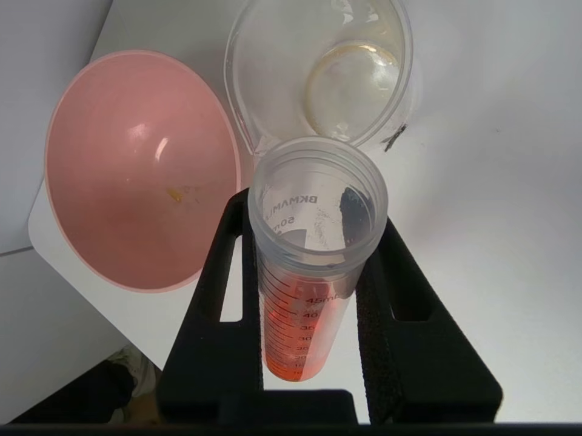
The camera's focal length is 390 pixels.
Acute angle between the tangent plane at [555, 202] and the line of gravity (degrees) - 90°
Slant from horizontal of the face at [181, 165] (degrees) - 5°
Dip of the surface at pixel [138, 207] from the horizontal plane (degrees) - 49°
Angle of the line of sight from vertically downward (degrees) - 20°
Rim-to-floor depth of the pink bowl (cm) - 6.9 cm
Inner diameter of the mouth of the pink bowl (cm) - 13.4 cm
